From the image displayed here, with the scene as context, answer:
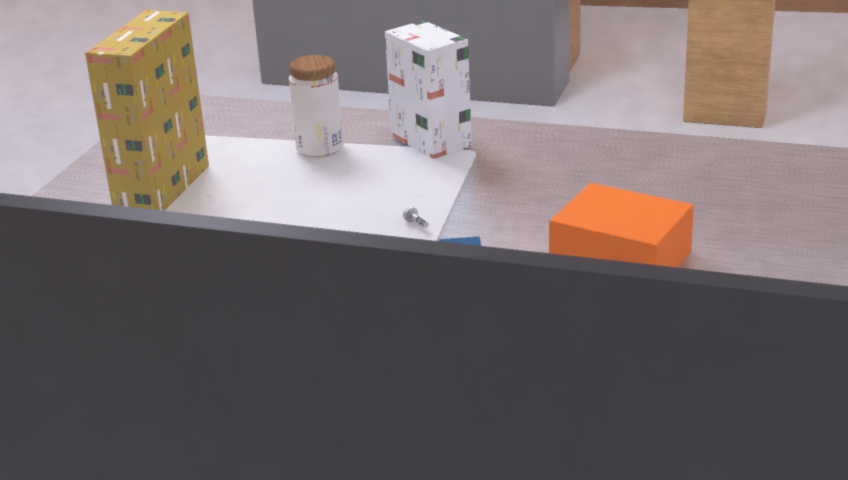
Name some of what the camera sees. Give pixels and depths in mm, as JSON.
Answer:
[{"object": "box", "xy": [429, 88], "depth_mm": 1751}, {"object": "jar", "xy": [315, 106], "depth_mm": 1778}]

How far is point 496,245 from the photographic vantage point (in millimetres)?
1587

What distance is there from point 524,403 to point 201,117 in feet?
2.924

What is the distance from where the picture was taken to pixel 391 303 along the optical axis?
1009mm

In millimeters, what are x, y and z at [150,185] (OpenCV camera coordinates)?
(-337, -67, 1660)

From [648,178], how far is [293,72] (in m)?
0.482

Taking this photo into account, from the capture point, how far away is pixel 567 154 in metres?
1.799

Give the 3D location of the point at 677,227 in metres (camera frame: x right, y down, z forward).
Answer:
(0.280, -0.014, 1.489)

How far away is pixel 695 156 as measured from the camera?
177.5 centimetres

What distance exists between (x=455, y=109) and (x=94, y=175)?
0.493 meters

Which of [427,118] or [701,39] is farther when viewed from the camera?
[701,39]

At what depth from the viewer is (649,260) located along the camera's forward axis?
1455 mm

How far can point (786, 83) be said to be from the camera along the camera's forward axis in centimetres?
367.0

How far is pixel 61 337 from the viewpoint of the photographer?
1.131 m

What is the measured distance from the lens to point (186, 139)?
1.739 meters

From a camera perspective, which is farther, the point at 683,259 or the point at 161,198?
the point at 161,198

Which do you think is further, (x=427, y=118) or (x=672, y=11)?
(x=672, y=11)

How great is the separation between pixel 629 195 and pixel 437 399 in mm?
582
